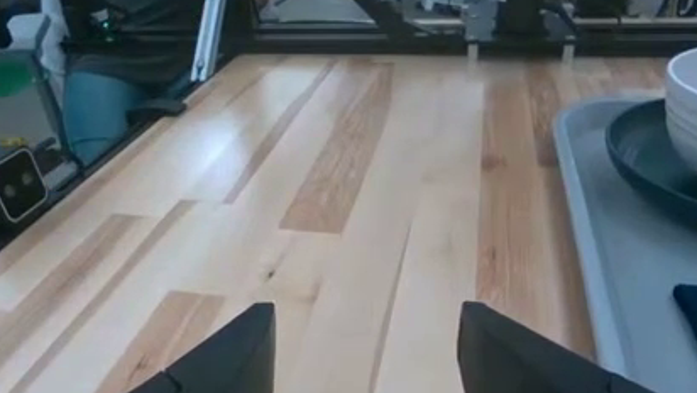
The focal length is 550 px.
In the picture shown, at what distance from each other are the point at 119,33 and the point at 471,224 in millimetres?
650

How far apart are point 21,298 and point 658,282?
37.4cm

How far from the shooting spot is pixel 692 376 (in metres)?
0.256

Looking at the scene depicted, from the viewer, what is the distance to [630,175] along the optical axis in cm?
36.7

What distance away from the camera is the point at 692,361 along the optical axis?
264 mm

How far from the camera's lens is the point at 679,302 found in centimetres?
29.1

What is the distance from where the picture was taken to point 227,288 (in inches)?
12.75

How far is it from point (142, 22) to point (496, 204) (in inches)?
24.48

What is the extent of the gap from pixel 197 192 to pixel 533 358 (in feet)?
1.235

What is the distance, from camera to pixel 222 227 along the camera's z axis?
0.381 m

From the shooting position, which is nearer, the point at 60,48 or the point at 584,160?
the point at 584,160

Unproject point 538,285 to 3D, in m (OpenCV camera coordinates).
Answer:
(0.108, 0.051, 0.317)

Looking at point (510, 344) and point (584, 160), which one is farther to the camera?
point (584, 160)

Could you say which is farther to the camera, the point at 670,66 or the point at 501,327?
the point at 670,66

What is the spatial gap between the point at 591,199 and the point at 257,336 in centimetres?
35.7

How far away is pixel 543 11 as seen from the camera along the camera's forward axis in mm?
680

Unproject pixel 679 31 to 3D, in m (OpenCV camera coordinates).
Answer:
(0.392, -0.195, 0.686)

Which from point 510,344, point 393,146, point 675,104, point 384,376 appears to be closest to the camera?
point 510,344

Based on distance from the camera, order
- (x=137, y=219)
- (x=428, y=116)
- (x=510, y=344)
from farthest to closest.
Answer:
(x=428, y=116)
(x=137, y=219)
(x=510, y=344)

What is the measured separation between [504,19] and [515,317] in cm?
48.1

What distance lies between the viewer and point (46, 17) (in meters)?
0.765

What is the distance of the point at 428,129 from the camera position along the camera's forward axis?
51.1cm

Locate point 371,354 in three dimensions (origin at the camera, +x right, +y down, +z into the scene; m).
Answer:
(0.011, 0.080, 0.275)
